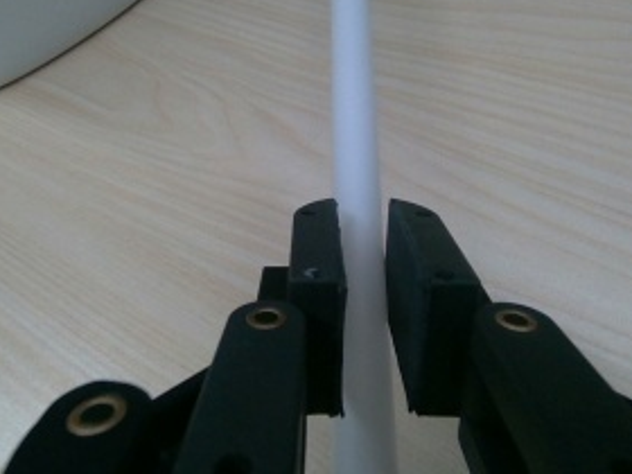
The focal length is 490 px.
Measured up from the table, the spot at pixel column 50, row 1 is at 2.8 centimeters.
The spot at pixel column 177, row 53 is 0.0 centimeters above the table.
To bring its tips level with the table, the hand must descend 5.4 centimeters.
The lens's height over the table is 15.3 centimeters.
